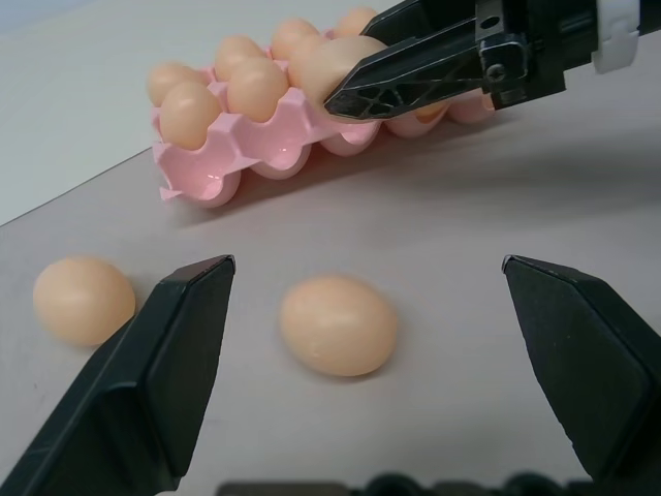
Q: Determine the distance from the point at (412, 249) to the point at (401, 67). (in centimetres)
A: I get 8.8 cm.
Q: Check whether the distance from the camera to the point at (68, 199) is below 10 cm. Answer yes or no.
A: no
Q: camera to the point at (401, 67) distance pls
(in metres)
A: 0.158 m or so.
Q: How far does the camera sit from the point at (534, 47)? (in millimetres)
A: About 141 mm.
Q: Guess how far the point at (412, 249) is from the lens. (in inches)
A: 8.2 in or so.
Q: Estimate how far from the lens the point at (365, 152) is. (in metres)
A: About 0.265 m from the camera.
